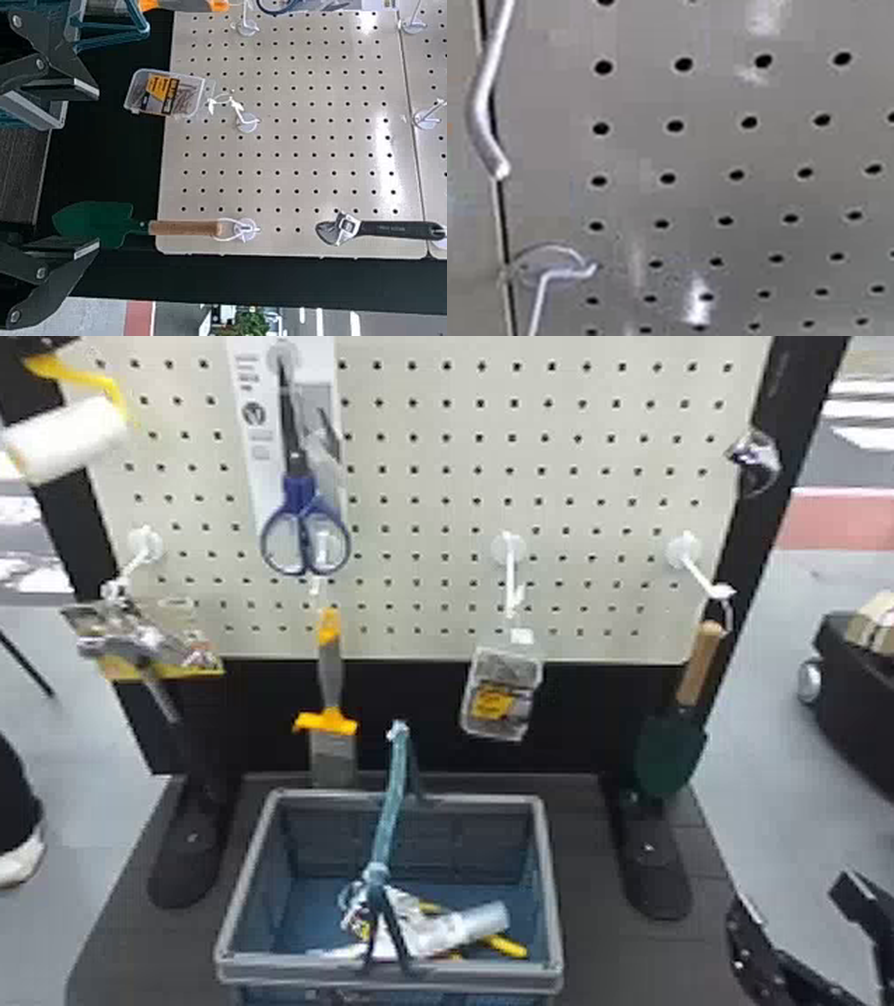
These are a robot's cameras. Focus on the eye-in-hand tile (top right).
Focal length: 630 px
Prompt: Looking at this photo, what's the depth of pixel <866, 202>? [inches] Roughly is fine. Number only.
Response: 12

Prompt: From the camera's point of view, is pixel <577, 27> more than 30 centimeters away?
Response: no

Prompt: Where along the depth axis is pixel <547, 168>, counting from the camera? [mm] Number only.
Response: 255

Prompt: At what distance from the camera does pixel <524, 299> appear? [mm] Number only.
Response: 318

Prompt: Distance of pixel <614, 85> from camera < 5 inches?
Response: no

